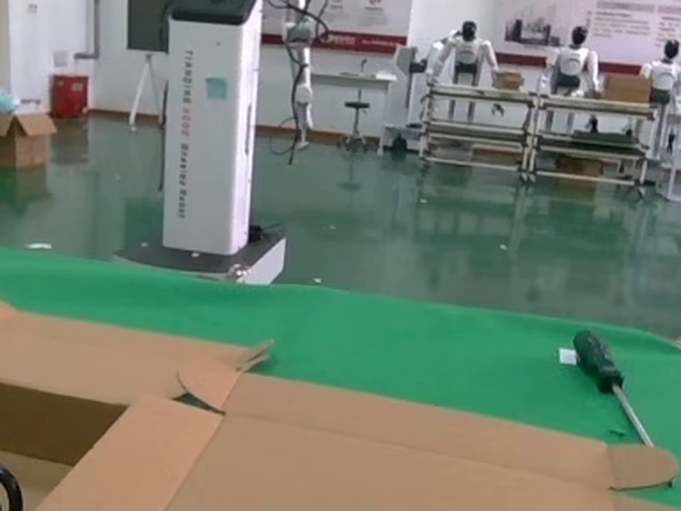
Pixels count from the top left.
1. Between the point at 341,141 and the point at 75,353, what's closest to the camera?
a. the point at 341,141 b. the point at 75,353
b
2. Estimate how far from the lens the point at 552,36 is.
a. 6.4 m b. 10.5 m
a
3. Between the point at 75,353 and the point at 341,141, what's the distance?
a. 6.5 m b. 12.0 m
a
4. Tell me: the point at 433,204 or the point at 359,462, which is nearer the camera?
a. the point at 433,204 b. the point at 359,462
b
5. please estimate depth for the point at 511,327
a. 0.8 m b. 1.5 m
a
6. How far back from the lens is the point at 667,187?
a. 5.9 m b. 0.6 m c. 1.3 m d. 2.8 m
a
